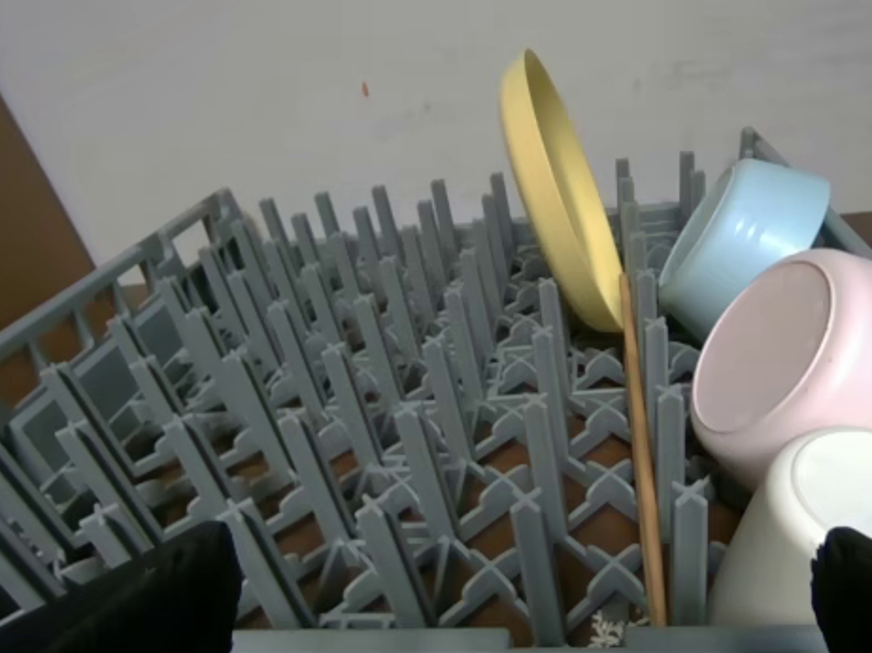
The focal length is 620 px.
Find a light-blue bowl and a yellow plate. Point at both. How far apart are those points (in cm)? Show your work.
Light-blue bowl: at (755, 219), depth ≈ 31.8 cm
Yellow plate: at (557, 189), depth ≈ 30.2 cm
Difference across the image ≈ 10.4 cm
Depth difference = 31.8 - 30.2 = 1.6 cm
Total distance = √(difference across the image² + depth difference²) = √(10.4² + 1.6²) = 10.5 cm
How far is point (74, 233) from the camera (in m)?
0.637
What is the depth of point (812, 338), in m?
0.231
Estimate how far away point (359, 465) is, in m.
0.341
